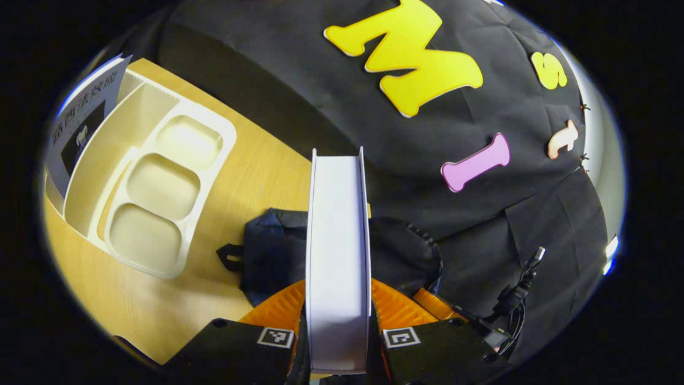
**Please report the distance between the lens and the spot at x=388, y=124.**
Depth: 50.4 cm.

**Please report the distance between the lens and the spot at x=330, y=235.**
Depth: 10.5 cm.

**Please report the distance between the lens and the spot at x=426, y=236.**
Depth: 27.4 cm.

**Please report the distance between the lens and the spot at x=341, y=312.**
Depth: 8.6 cm.

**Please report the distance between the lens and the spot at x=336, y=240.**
Depth: 10.4 cm.

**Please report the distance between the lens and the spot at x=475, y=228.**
Depth: 68.7 cm.

